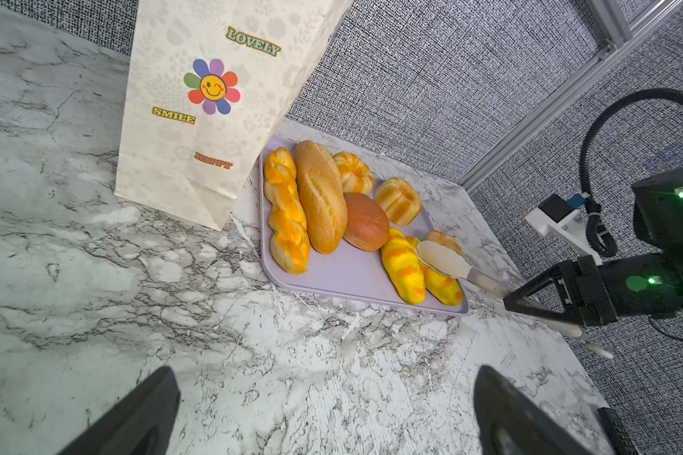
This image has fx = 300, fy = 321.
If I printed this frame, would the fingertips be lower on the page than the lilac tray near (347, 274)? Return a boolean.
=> true
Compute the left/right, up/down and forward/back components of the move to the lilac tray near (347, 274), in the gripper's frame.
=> 3.9 cm right, 17.2 cm down, 27.4 cm forward
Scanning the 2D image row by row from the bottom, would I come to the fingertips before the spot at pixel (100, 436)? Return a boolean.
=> false
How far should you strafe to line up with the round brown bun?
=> 7.4 cm right
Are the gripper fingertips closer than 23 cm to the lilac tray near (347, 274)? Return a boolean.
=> false
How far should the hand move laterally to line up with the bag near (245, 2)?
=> 4.9 cm left
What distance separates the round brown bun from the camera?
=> 45.0 cm
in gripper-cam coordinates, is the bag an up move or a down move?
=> up
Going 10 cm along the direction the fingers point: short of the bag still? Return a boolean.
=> true
